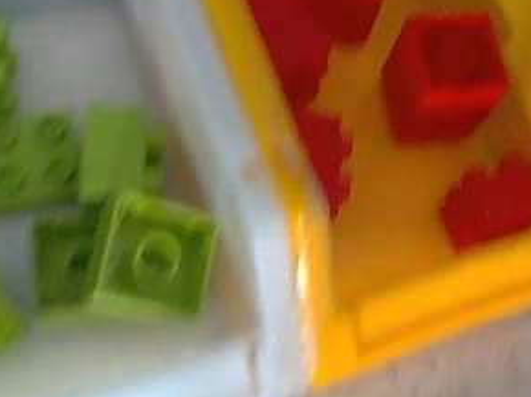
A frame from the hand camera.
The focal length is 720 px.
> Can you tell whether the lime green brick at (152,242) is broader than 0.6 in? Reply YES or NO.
YES
